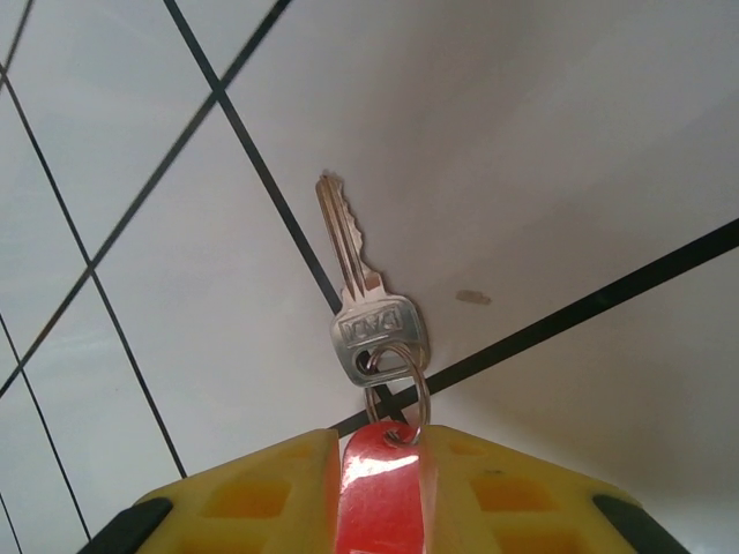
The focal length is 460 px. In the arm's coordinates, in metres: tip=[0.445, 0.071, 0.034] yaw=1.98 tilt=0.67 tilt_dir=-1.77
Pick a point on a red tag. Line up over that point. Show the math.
Red tag: at (379, 502)
Spot straight below the gripper: (420, 419)
Gap right in the image ≈ -0.007 m
Gap up in the image ≈ -0.020 m
Image right, in the arm's axes = (cos(yaw), sin(yaw)) = (cos(1.98), sin(1.98)) = (-0.398, 0.917)
Image up, in the arm's axes = (-sin(yaw), cos(yaw)) = (-0.917, -0.398)
Move = gap right × image right + gap up × image up = -0.007 × (-0.398, 0.917) + (-0.020) × (-0.917, -0.398) = (0.021, 0.002) m
New position = tip + move = (0.445, 0.071) + (0.021, 0.002) = (0.466, 0.073) m
Distance to move = √(0.021² + 0.002²) = 0.021 m
Lined up already (within 0.02 m)? 0.021 ≥ 0.02, so no
